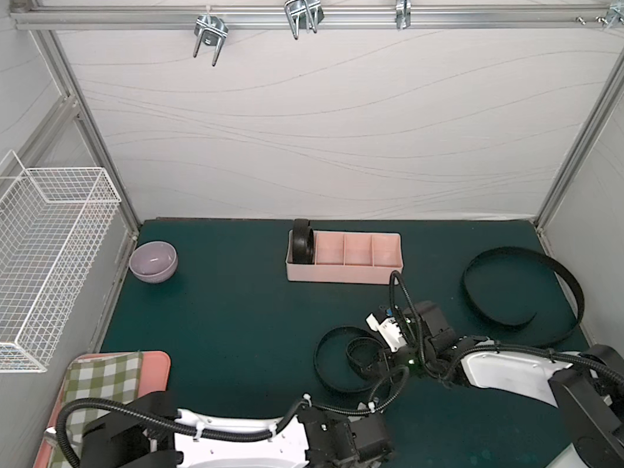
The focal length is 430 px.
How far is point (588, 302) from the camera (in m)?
1.04
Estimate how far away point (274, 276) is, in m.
1.10
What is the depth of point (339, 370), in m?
0.97
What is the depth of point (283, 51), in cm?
90.7
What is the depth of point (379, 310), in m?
0.85
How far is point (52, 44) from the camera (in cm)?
85.3
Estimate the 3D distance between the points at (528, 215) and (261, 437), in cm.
108.6
